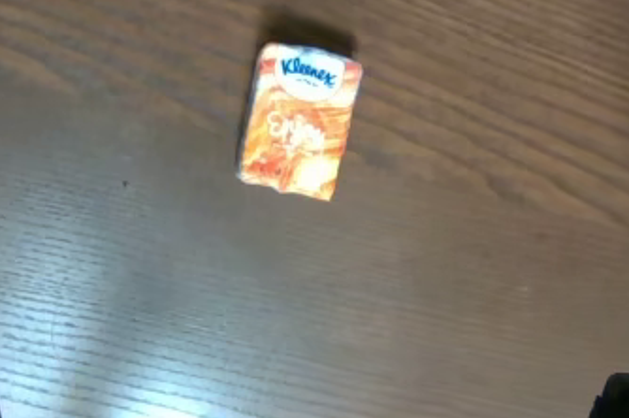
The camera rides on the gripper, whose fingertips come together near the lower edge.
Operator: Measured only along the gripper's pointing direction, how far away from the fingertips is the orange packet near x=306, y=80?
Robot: 23.4 centimeters.
